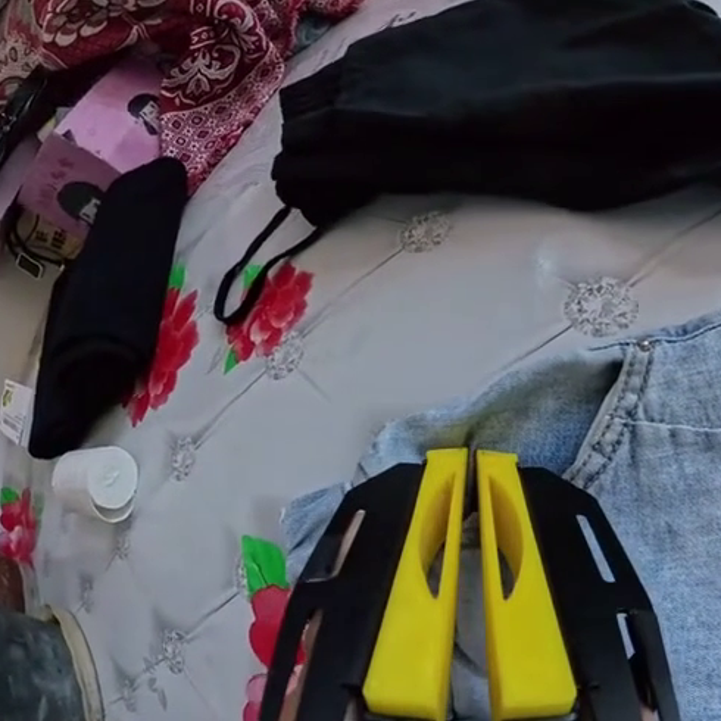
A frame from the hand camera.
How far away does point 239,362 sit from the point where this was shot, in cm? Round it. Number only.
28
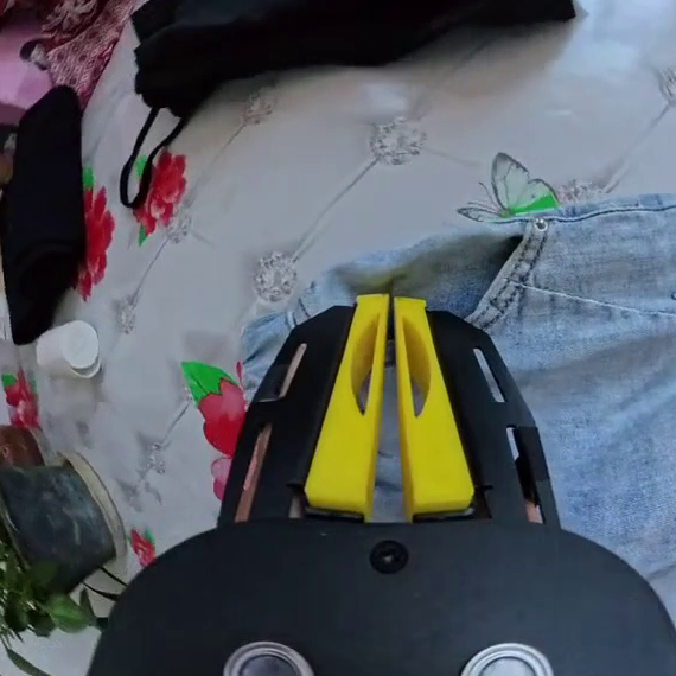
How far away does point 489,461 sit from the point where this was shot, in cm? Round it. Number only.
7
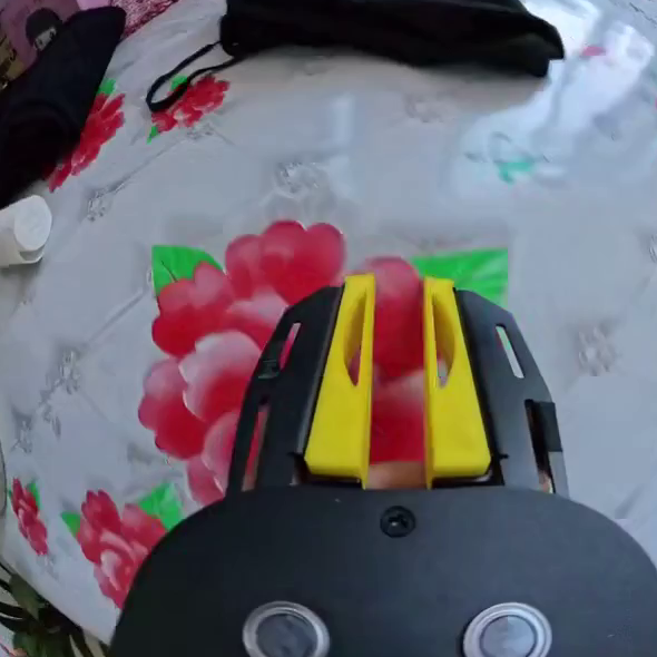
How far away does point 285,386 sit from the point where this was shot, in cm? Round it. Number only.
8
